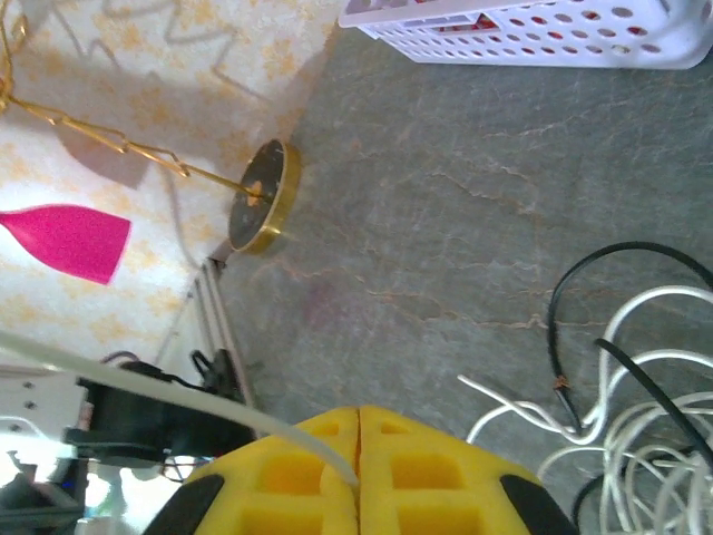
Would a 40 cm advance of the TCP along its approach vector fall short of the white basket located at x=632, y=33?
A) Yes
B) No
B
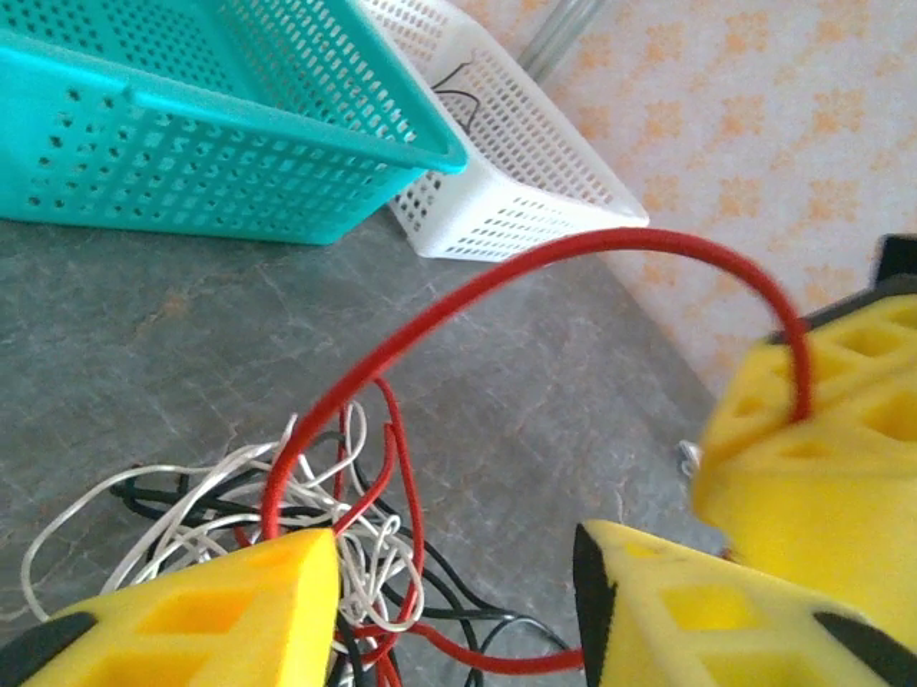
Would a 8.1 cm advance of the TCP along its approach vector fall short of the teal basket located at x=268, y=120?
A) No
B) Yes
B
